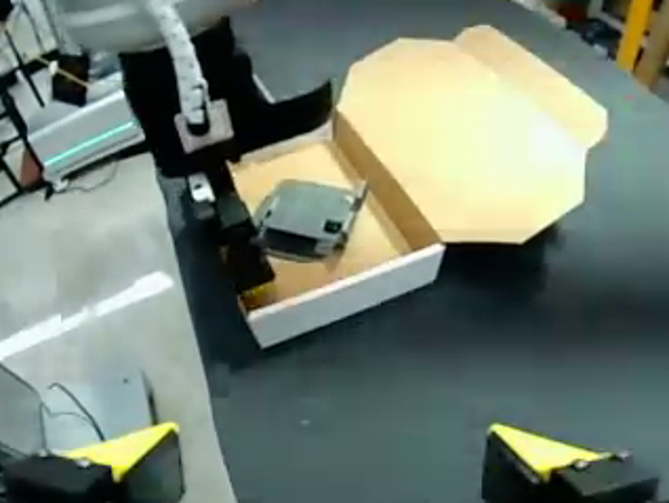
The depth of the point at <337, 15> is 674 mm.
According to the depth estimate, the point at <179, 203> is 410 mm from the camera.
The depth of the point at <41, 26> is 2218 mm.
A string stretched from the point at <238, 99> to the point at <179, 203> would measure 220 mm.
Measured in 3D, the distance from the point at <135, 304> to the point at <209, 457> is 551 mm.
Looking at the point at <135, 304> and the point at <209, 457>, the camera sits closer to the point at <209, 457>.
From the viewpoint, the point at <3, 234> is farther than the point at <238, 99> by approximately 1295 mm.
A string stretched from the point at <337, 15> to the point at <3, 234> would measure 1692 mm.
